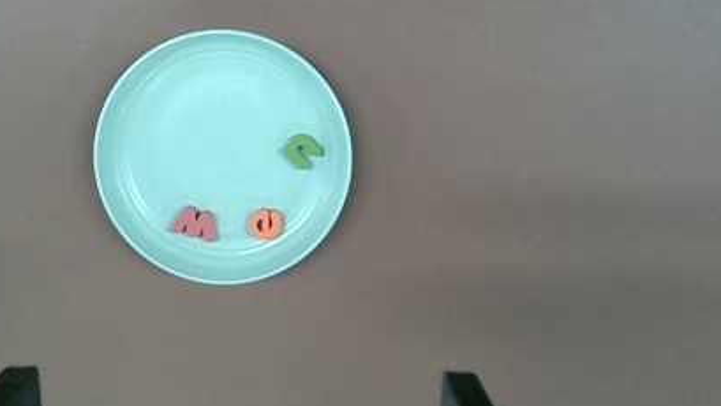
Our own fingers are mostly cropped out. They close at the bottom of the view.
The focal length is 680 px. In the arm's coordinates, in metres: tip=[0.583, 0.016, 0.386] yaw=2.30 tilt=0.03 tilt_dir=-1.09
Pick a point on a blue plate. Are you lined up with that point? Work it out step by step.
Blue plate: pixel (200, 119)
Spot straight below the gripper: (285, 161)
Offset right in the image: about -0.068 m
Offset up in the image: about 0.034 m
Image right, in the arm's axes = (cos(yaw), sin(yaw)) = (cos(2.30), sin(2.30)) = (-0.666, 0.746)
Image up, in the arm's axes = (-sin(yaw), cos(yaw)) = (-0.746, -0.666)
Move = offset right * image right + offset up * image up = -0.068 * (-0.666, 0.746) + 0.034 * (-0.746, -0.666) = (0.020, -0.073) m
New position = tip + move = (0.583, 0.016) + (0.020, -0.073) = (0.603, -0.057) m
Length of the move = sqrt(0.020^2 + (-0.073)^2) = 0.076 m
Lined up (within 0.02 m)? 0.076 >= 0.02, so no
